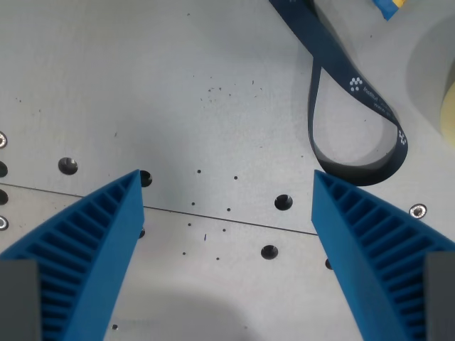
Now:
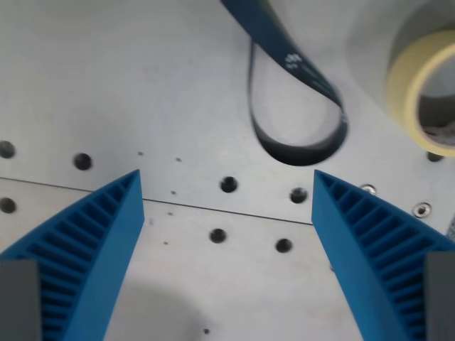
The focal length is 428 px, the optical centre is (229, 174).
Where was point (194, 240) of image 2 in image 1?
[246, 256]
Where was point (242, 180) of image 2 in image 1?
[296, 198]
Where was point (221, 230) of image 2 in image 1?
[273, 246]
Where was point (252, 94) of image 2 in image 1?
[312, 116]
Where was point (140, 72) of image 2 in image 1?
[205, 94]
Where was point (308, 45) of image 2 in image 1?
[370, 69]
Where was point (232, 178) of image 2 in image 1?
[287, 196]
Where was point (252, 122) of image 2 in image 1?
[310, 141]
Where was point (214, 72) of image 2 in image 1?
[276, 94]
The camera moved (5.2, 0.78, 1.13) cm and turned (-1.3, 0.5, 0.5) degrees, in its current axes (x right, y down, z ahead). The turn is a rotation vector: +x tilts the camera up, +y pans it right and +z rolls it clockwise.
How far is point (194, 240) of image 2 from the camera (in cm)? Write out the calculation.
Same point in image 1: (246, 256)
Lens distortion: small
Corrected for the turn = (246, 256) rotated by (1.3, -0.5, -0.5) degrees = (243, 246)
Disparity in x = 243 − 194 = 49 px
Pixels from centre = 243 − 229 = 14 px
Depth = (focal length × move right − pixels from centre × move ahead) / disparity = (428 × 5.2 − 14 × 1.13) / 49 = (2225.6 − 15.82) / 49 = 2209.78 / 49 = 45.1 cm
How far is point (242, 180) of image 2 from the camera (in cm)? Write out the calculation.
Same point in image 1: (296, 198)
Lens distortion: small
Corrected for the turn = (296, 198) rotated by (1.3, -0.5, -0.5) degrees = (292, 188)
Disparity in x = 292 − 242 = 50 px
Pixels from centre = 292 − 229 = 63 px
Depth = (focal length × move right − pixels from centre × move ahead) / disparity = (428 × 5.2 − 63 × 1.13) / 50 = (2225.6 − 71.19) / 50 = 2154.41 / 50 = 43.1 cm
